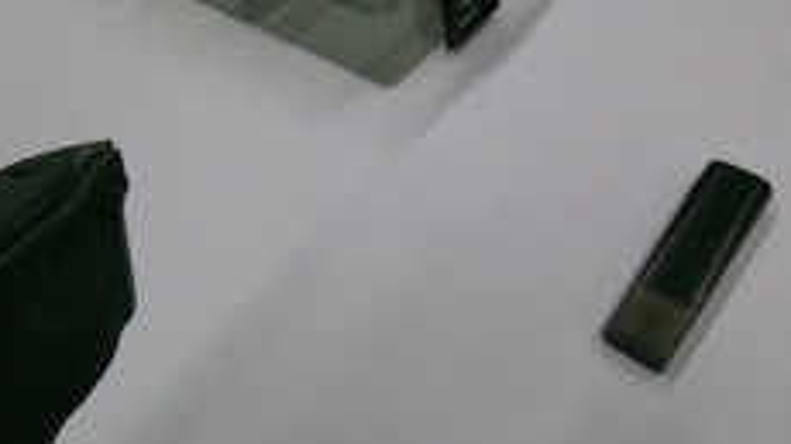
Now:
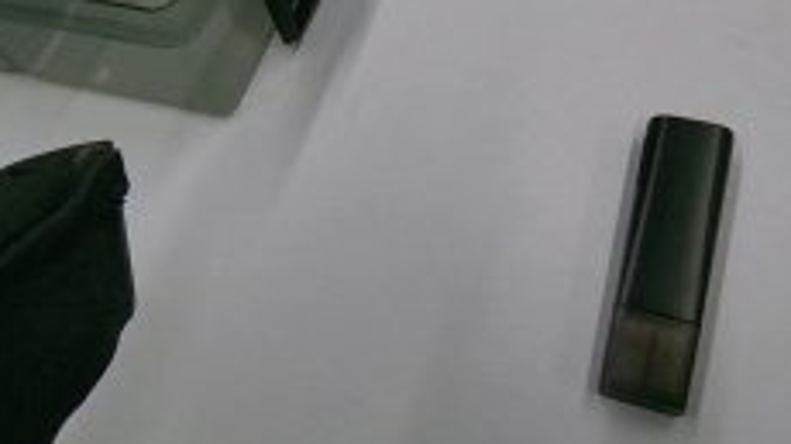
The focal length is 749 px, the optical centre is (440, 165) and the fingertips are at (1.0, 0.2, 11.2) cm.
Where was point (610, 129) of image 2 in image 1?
[674, 165]
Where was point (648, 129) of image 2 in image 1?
[704, 169]
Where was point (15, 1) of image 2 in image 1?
out of view
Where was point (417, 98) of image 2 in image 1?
[533, 110]
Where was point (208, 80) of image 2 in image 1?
[384, 58]
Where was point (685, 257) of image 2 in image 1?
[705, 259]
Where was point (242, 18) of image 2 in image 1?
[422, 24]
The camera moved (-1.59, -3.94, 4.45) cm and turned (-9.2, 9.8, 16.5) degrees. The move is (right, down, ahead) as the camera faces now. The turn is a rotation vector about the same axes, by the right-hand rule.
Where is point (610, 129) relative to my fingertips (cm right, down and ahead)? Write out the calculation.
Same point in image 1: (674, 165)
Lens distortion: small
Without the rotation = (674, 165) rotated by (9.2, -9.8, -16.5) degrees = (517, 0)
Disparity in y = 0 - 129 = -129 px
Pixels from centre = 0 - 165 = -165 px
Depth = (focal length · move down - pixels from centre · move ahead) / disparity = (749 · (-3.94) - (-165) · 4.45) / (-129) = (-2951.06 - (-734.25)) / (-129) = -2216.81 / (-129) = 17.2 cm
Right of the camera = (x - centre x) · depth / focal length = (610 - 440) · 17.2 / 749 = 3.9 cm
Down from the camera = (y - centre y) · depth / focal length = (129 - 165) · 17.2 / 749 = -0.8 cm
From the fingertips = (right, down, depth) - fingertips = (3.9, -0.8, 17.2) - (1.0, 0.2, 11.2) = (2.9, -1.0, 6.0) cm
Between the fingers? no
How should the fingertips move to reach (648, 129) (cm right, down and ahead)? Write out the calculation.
Same point in image 1: (704, 169)
Lens distortion: small
Without the rotation = (704, 169) rotated by (9.2, -9.8, -16.5) degrees = (546, -4)
Disparity in y = -4 - 129 = -133 px
Pixels from centre = -4 - 165 = -169 px
Depth = (focal length · move down - pixels from centre · move ahead) / disparity = (749 · (-3.94) - (-169) · 4.45) / (-133) = (-2951.06 - (-752.05)) / (-133) = -2199.01 / (-133) = 16.5 cm
Right of the camera = (x - centre x) · depth / focal length = (648 - 440) · 16.5 / 749 = 4.6 cm
Down from the camera = (y - centre y) · depth / focal length = (129 - 165) · 16.5 / 749 = -0.8 cm
From the fingertips = (right, down, depth) - fingertips = (4.6, -0.8, 16.5) - (1.0, 0.2, 11.2) = (3.6, -1.0, 5.3) cm
Between the fingers? no
